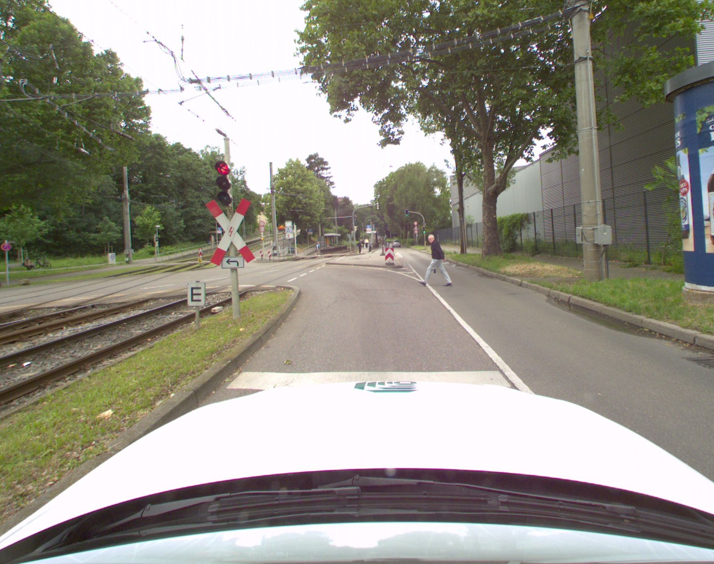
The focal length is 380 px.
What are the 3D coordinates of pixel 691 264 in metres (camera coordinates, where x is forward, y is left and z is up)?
(6.65, -6.16, 0.31)

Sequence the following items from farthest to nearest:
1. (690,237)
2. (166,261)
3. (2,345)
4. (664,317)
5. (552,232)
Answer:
(166,261), (552,232), (2,345), (690,237), (664,317)

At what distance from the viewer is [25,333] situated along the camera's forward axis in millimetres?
8765

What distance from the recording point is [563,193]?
24.1 m

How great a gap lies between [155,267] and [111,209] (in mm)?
23334

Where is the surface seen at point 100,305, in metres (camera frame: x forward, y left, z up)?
(12.75, 8.06, -0.65)

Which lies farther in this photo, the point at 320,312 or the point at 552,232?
the point at 552,232

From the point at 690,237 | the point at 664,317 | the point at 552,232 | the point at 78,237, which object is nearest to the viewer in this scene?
the point at 664,317

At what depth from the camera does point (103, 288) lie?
62.6 feet

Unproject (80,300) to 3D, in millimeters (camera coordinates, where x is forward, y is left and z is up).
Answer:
(13874, 9416, -559)

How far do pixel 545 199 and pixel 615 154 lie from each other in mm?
9174

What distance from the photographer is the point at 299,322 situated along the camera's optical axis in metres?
7.41

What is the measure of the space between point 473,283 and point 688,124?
7.58m

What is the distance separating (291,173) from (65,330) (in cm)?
5196

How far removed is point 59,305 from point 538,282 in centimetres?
1508

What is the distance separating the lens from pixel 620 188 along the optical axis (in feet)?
59.1

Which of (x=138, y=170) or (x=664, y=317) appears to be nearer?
(x=664, y=317)

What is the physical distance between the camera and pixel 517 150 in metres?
16.0

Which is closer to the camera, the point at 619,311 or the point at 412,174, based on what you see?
the point at 619,311

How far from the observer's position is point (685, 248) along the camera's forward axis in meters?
6.75

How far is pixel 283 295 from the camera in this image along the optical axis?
34.1ft

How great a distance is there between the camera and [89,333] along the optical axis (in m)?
8.16

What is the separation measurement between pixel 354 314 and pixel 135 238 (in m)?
61.6
